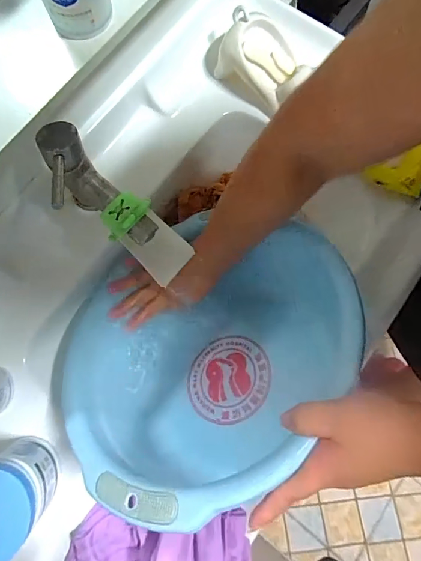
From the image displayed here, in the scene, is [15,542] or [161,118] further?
[161,118]

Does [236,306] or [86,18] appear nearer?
[86,18]

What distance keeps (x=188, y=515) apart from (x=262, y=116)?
0.477 m

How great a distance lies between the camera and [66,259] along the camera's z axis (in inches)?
20.03

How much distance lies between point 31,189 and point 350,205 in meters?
0.427

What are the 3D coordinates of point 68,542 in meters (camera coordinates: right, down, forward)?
(-0.166, 0.287, 0.478)

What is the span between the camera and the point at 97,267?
52.8cm

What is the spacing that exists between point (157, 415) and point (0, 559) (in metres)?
0.218

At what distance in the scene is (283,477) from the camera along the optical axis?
1.054 ft

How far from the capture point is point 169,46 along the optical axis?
0.490m

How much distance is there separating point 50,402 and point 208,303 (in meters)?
0.248

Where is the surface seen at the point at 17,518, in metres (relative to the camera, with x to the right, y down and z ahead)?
(-0.178, 0.208, 0.374)

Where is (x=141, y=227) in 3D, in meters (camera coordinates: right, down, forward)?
(-0.077, -0.062, 0.401)

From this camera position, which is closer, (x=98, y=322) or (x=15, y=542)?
(x=15, y=542)

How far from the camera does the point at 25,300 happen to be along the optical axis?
501 mm

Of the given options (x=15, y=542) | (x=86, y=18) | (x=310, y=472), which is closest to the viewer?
(x=86, y=18)

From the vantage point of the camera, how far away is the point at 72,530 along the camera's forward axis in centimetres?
48.1

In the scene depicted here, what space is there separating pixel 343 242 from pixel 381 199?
0.253 feet

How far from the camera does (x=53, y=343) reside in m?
0.519

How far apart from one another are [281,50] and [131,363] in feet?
1.617

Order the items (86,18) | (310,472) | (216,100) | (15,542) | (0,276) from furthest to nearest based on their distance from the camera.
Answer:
(216,100)
(0,276)
(15,542)
(310,472)
(86,18)

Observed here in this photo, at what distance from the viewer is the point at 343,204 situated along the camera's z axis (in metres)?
0.532

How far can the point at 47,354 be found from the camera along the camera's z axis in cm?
51.5
